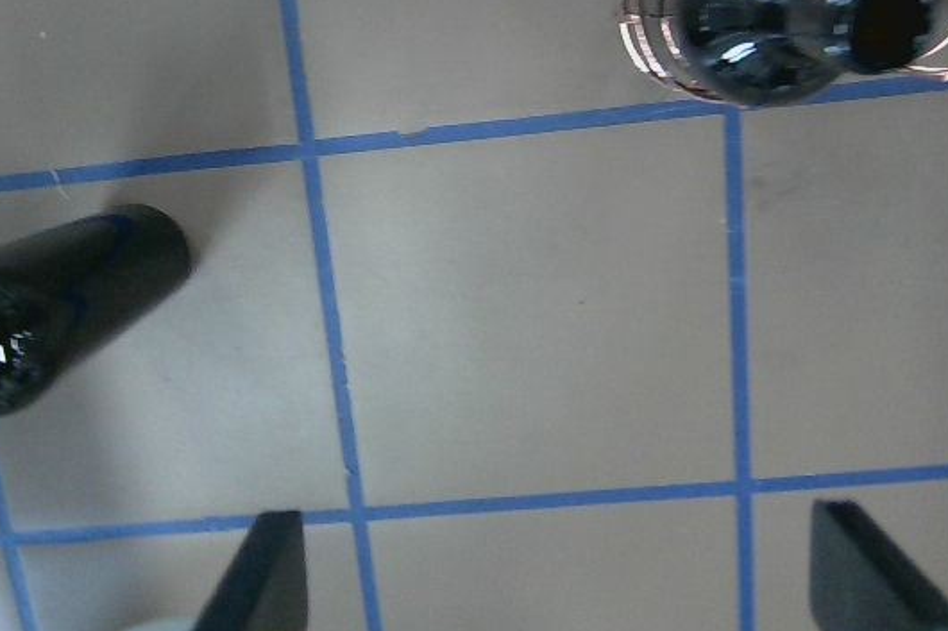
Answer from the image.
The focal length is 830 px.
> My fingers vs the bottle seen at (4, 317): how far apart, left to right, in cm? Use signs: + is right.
-21.7
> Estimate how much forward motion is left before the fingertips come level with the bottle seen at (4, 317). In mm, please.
188
